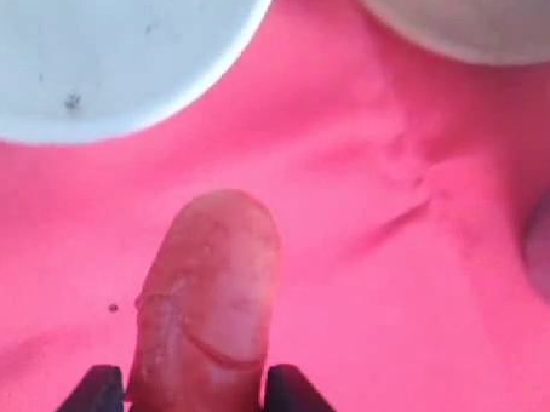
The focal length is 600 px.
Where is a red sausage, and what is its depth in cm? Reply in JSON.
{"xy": [205, 302], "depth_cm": 10.4}
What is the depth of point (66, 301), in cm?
21.1
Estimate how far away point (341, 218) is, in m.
0.220
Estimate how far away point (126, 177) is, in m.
0.213
